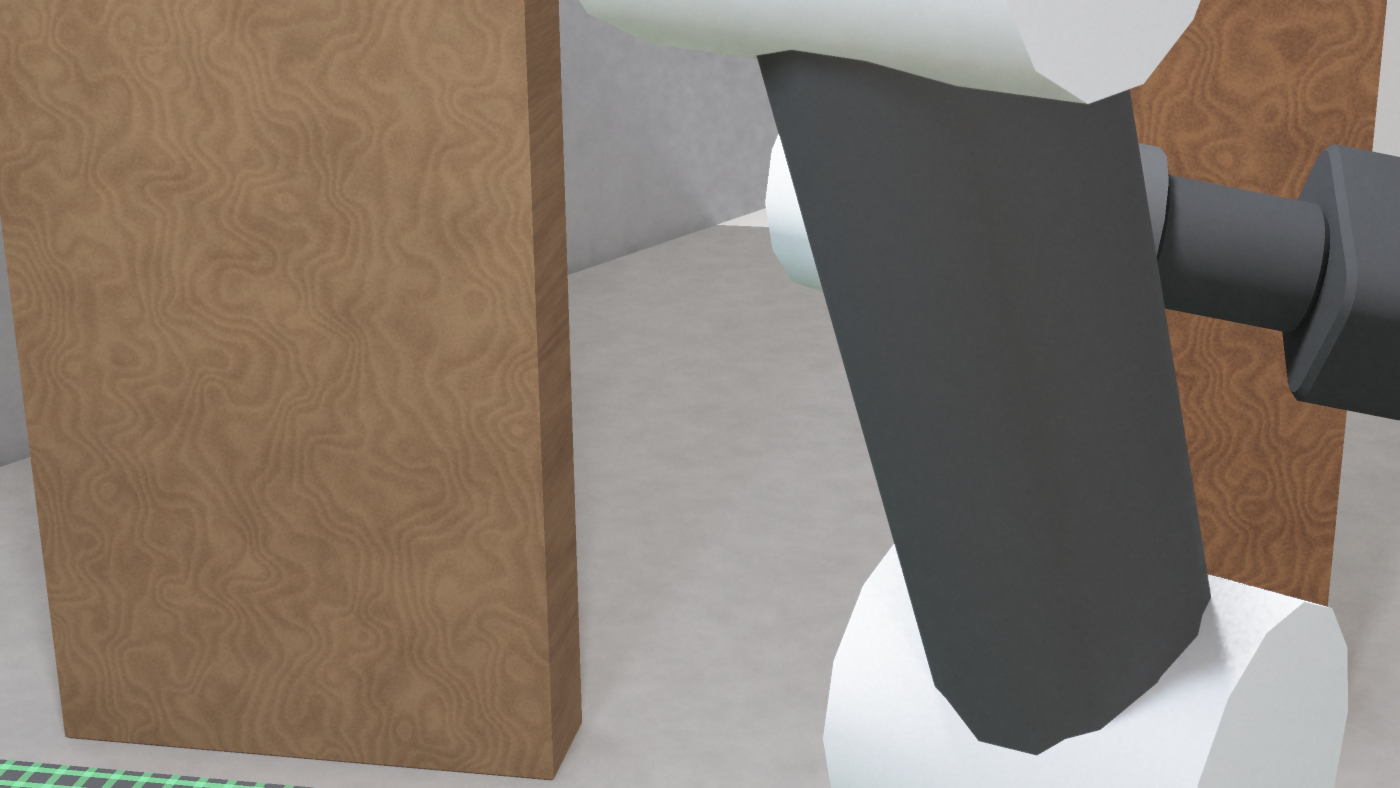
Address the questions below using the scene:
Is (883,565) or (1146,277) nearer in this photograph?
(1146,277)

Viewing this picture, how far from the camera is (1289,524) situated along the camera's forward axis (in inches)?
89.97

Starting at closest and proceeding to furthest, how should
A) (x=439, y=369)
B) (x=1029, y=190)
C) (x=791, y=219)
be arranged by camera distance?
(x=1029, y=190)
(x=791, y=219)
(x=439, y=369)

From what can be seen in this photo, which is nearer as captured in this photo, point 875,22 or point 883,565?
point 875,22

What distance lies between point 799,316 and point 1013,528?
141.30 inches

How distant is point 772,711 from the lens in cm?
251.4

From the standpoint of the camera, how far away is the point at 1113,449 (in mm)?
384

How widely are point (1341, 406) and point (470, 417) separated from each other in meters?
1.591

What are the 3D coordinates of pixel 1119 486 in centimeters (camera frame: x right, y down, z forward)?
(7.7, 1.7, 38.9)

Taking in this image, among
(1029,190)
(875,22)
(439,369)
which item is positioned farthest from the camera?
(439,369)

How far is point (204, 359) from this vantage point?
2268mm

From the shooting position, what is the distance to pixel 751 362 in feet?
12.220

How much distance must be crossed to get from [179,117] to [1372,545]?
1.733 m

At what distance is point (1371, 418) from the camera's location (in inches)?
134.96

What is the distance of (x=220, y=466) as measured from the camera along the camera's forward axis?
230.7 centimetres

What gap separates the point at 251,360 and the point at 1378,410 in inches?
67.09

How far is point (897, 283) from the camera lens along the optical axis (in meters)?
0.361

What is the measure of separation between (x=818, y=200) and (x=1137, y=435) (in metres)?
0.077

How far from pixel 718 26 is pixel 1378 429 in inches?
127.16

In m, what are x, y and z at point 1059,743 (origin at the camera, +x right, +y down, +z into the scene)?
(0.072, 0.070, 0.428)

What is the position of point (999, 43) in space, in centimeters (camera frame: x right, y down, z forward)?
(4.3, -5.0, 30.3)

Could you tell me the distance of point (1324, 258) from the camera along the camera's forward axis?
2.293ft
